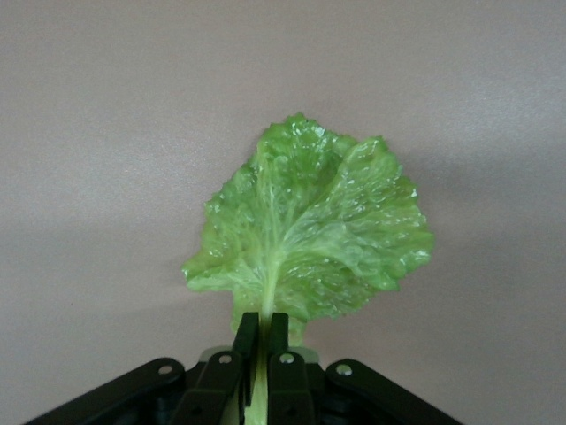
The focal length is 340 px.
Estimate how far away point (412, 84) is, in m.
0.193
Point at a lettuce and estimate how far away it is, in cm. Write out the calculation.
Position in the image: (315, 227)
Endpoints: (232, 318), (388, 151)
Size in pixels = √((388 − 232)² + (318 − 151)²) = 229 px
Physical size ≈ 12.2 cm
Depth = focal length × physical size ÷ size in pixels = 340 × 12.2 ÷ 229 = 18.1 cm
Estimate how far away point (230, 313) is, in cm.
21.2
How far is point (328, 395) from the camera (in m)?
0.108
